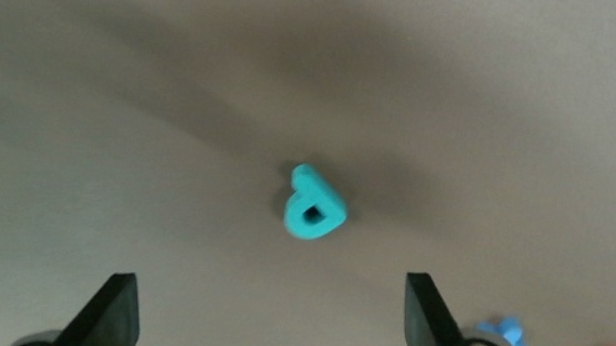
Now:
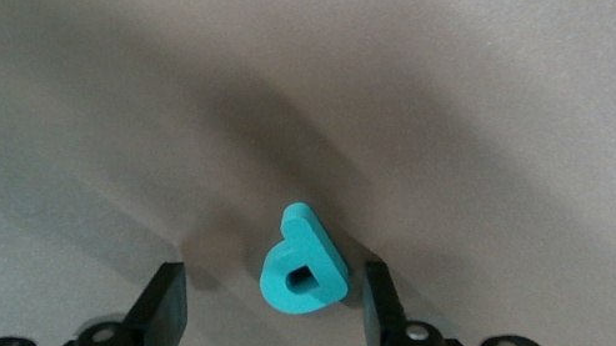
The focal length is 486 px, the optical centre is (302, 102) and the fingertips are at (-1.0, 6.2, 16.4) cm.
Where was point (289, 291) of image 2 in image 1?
[304, 224]
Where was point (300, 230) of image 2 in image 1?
[307, 184]
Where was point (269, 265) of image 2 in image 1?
[287, 210]
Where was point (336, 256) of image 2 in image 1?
[337, 197]
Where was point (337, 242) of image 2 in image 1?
[335, 184]
